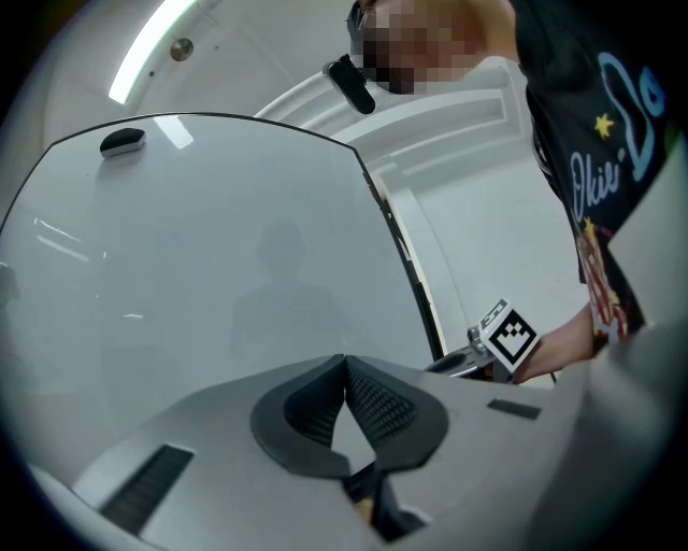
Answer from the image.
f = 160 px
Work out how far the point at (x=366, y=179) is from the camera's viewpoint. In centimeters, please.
50.3
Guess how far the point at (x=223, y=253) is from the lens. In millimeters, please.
210
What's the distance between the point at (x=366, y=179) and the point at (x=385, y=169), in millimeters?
450
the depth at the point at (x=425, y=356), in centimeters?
34.6
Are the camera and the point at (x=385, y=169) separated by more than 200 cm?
no
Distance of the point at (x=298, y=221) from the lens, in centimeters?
30.0
